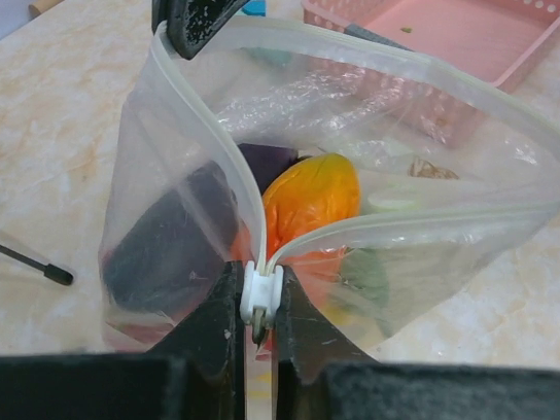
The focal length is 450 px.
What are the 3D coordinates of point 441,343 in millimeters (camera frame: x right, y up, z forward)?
(117, -97, 326)

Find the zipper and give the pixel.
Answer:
(424,218)

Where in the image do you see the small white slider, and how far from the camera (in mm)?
(260, 290), 116 mm

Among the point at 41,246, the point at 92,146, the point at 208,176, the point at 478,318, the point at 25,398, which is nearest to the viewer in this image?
the point at 25,398

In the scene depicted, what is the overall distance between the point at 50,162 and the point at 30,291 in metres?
0.144

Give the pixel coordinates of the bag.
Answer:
[454,193]

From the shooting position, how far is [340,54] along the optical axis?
213mm

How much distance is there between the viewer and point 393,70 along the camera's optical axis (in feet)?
0.715

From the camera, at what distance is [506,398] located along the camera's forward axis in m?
0.033

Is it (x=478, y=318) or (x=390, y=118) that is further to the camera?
(x=478, y=318)

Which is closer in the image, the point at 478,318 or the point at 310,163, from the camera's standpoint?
the point at 310,163

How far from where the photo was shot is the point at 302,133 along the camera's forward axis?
219 millimetres

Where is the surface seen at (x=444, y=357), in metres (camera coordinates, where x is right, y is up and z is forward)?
(0.117, -0.106, 0.320)

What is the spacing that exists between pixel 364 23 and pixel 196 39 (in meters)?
0.465

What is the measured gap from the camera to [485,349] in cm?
32.4

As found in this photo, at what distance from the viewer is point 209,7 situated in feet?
0.497

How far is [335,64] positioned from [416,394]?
0.200m

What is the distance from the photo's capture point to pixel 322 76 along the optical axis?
215 millimetres

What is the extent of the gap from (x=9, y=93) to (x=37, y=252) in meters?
0.234

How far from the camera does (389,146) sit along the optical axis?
0.228m
